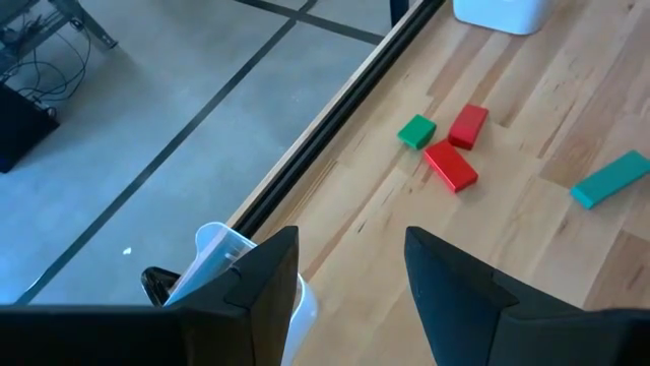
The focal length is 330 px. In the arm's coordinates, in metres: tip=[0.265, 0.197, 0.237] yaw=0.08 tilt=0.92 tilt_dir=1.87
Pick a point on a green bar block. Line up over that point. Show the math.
Green bar block: pixel (607, 181)
Where the gripper would land: (408, 334)
Gap right in the picture ≈ 0.211 m
Gap up in the picture ≈ 0.130 m
Picture right, in the arm's axes = (cos(yaw), sin(yaw)) = (cos(0.08), sin(0.08)) = (0.997, 0.080)
Picture up, in the arm's axes = (-sin(yaw), cos(yaw)) = (-0.080, 0.997)
Move = gap right · picture right + gap up · picture up = 0.211 · (0.997, 0.080) + 0.130 · (-0.080, 0.997) = (0.200, 0.146) m
New position = tip + move = (0.265, 0.197) + (0.200, 0.146) = (0.465, 0.343) m
Length of the move = √(0.200² + 0.146²) = 0.248 m
Lined up to begin with (within 0.02 m)? 0.248 ≥ 0.02, so no
